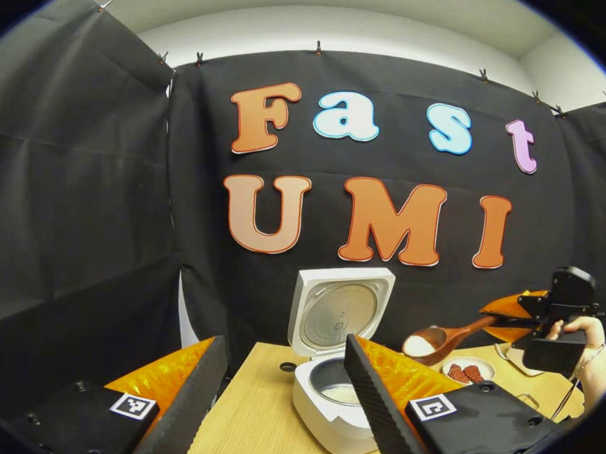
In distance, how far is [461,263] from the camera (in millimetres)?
783

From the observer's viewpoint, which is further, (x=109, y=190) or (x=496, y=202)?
(x=496, y=202)

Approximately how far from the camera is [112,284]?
0.534m

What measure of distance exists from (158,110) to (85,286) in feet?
2.651

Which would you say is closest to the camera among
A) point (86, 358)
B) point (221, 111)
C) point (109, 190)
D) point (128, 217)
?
point (86, 358)

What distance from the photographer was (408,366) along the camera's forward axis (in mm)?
98

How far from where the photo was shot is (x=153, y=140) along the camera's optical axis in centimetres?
79.3

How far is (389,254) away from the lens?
806mm

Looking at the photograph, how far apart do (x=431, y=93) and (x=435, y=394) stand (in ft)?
3.509

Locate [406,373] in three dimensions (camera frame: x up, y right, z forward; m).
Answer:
(-0.076, 0.050, 0.093)

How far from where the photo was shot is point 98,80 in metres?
0.444

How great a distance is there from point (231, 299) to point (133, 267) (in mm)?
447

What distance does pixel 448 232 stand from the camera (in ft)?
2.570

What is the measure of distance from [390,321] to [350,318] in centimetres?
40.0

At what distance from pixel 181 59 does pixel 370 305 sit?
139.8 cm

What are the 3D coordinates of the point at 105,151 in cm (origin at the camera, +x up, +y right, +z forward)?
(25.5, -56.1, 53.6)

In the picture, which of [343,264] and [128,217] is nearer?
[128,217]

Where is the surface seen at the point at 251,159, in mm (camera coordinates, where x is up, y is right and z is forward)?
(277, -181, 865)

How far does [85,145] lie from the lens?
0.454 meters

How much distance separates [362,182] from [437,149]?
0.323 metres

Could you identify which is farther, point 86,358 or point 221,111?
point 221,111

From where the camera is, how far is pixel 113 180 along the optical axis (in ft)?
1.894

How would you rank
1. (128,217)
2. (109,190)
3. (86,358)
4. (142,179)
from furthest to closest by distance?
1. (142,179)
2. (128,217)
3. (109,190)
4. (86,358)
